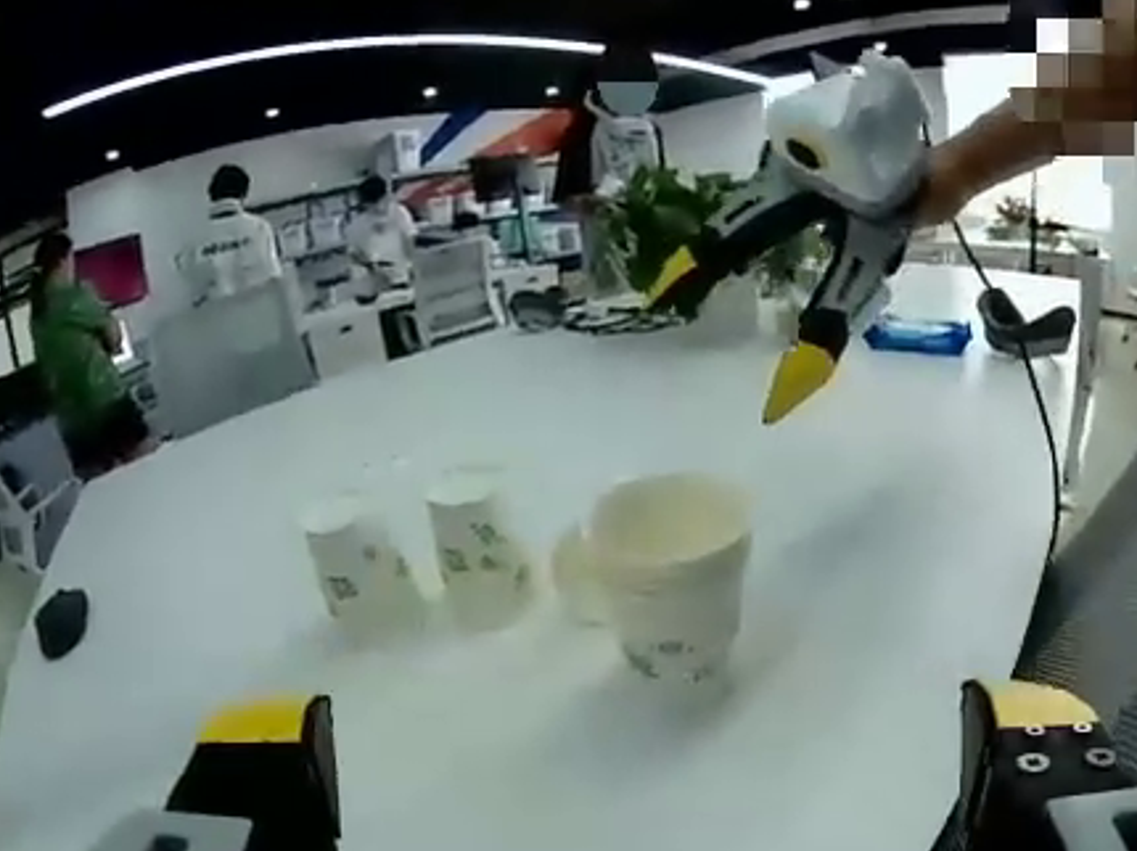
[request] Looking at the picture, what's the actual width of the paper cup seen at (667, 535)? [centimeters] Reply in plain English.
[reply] I'd say 6.0 centimetres.
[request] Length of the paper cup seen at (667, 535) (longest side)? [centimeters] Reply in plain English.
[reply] Roughly 9.5 centimetres at its longest.
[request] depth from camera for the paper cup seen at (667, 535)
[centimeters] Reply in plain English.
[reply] Maybe 26.9 centimetres.
